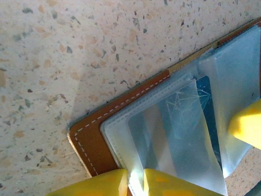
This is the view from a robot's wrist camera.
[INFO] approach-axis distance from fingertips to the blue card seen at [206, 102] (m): 0.031
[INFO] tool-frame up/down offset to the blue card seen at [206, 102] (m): up by 0.028
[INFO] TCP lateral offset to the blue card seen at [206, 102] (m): right by 0.042
